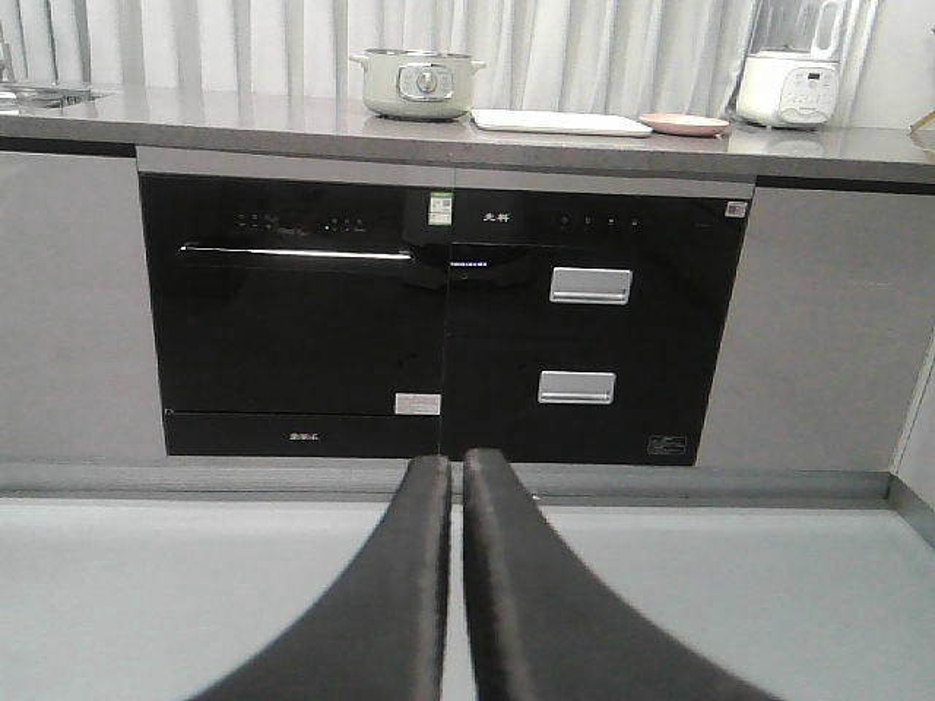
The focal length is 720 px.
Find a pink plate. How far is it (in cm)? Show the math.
Pixel: (682, 124)
Opposite edges: (646, 124), (728, 124)
Size in pixels = 728 − 646 = 82 px
True size ≈ 18.2 cm
Distance from the camera = focal length × true size ÷ size in pixels = 720 × 18.2 ÷ 82 = 159.8 cm
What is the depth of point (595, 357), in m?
1.555
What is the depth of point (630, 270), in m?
1.482
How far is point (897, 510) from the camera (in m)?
1.725
